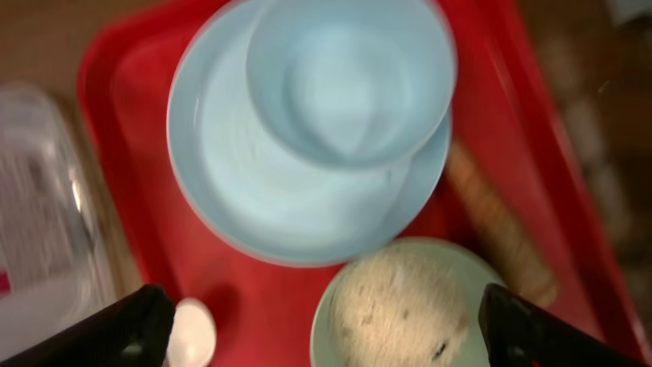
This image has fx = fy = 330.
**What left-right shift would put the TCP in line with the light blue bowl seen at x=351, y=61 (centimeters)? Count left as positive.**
-1.8

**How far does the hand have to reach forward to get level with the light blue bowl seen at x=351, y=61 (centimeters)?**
17.4

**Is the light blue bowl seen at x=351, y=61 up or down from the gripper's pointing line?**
up

